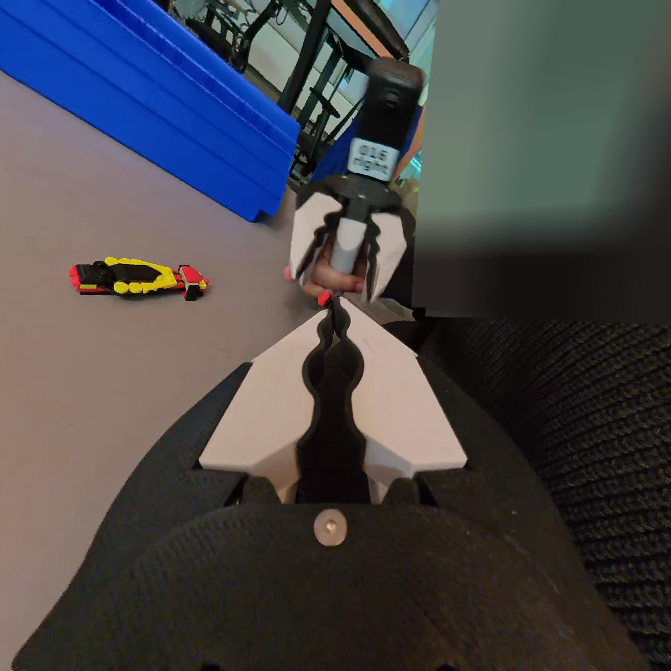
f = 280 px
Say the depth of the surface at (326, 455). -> Roughly 7.7 in.
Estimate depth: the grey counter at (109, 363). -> Roughly 6.7 in.
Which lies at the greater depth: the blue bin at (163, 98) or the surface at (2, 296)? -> The blue bin at (163, 98).
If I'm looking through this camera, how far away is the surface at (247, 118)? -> Roughly 17.8 in.
